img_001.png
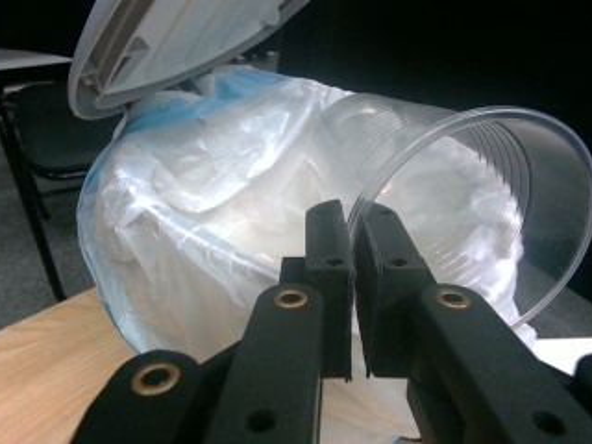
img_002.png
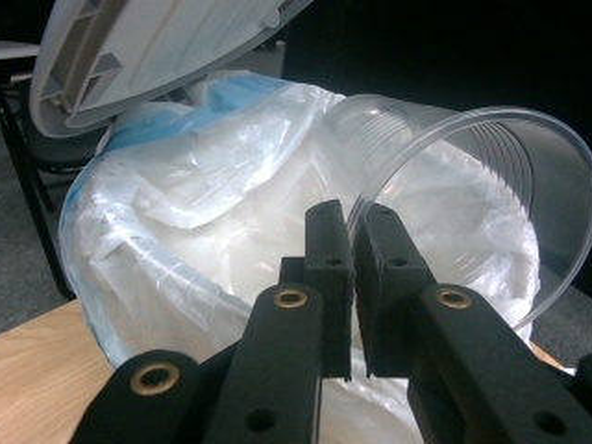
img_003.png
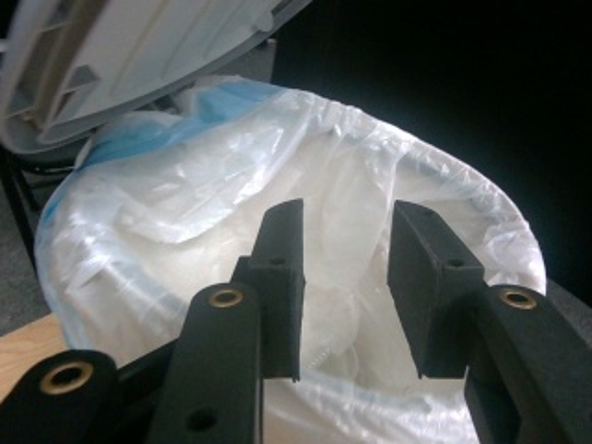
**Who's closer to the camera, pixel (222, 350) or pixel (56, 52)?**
Going with pixel (222, 350).

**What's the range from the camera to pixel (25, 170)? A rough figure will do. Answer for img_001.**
About 34 inches.

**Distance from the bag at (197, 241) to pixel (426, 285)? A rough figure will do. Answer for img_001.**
Around 4 inches, point to point.

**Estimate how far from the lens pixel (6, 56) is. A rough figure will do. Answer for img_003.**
The camera is 4 inches from pixel (6, 56).

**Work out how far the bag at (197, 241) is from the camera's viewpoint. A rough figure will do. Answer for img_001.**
I'd estimate 6 inches.

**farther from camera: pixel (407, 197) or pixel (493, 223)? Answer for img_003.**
Pixel (407, 197) sits farther back.

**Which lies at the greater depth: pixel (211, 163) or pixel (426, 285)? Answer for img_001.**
Pixel (211, 163) is deeper.

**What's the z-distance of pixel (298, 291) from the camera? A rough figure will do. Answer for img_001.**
Around 3 inches.

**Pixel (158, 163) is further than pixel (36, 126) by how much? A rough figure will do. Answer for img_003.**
By about 3 inches.

